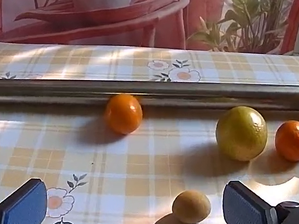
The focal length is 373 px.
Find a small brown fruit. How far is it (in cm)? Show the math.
Position in the image: (190, 206)
Opposite edges: (177, 221), (204, 194)
Size in pixels = sqrt((204 - 177)^2 + (221 - 194)^2) = 38 px
Real size: about 2.8 cm
Depth = focal length * real size / size in pixels = 373 * 2.8 / 38 = 27.5 cm
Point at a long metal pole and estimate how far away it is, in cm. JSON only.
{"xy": [90, 92], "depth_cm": 37.8}
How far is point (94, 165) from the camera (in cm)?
32.2
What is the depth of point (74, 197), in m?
0.291
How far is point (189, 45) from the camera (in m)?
0.865
